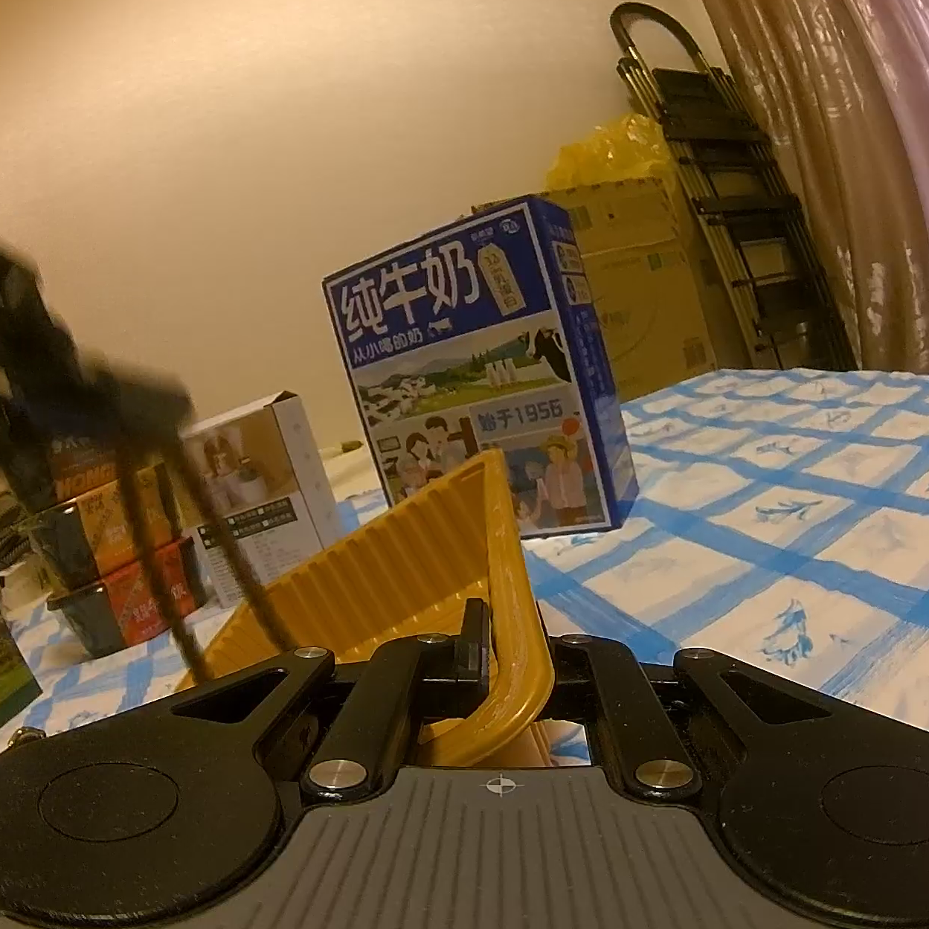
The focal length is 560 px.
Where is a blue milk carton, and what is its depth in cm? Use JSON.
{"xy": [480, 383], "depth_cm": 46.3}
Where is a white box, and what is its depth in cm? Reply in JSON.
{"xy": [263, 487], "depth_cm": 50.6}
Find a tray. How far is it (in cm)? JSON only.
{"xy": [427, 553], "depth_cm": 33.5}
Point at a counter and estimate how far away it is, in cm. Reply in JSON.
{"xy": [874, 530], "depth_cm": 30.6}
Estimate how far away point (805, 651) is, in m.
0.229
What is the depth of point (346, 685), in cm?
8.4
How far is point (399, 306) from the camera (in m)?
0.468
